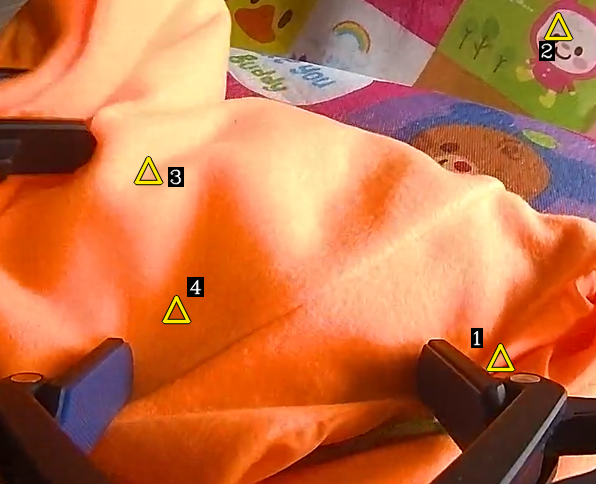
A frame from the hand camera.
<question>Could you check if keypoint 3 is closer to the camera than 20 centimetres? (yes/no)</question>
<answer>Yes</answer>
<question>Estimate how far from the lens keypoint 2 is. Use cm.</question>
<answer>50.3 centimetres</answer>
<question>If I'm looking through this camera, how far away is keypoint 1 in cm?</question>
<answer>12.7 centimetres</answer>
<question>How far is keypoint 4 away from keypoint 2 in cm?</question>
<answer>53.1 centimetres</answer>
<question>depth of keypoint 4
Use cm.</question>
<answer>13.3 centimetres</answer>
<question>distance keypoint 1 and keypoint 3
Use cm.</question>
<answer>10.0 centimetres</answer>
